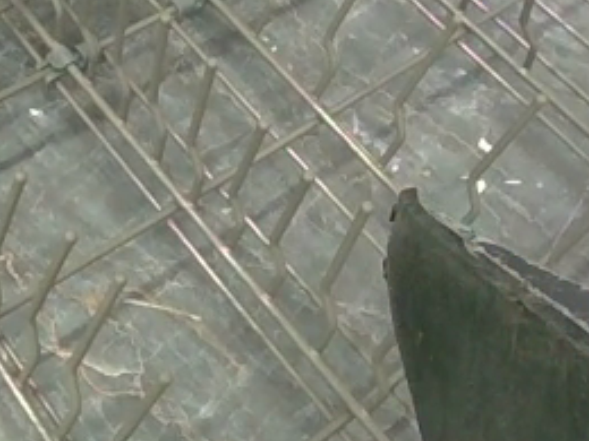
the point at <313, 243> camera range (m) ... 0.469
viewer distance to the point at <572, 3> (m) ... 0.579
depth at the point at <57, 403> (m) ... 0.405
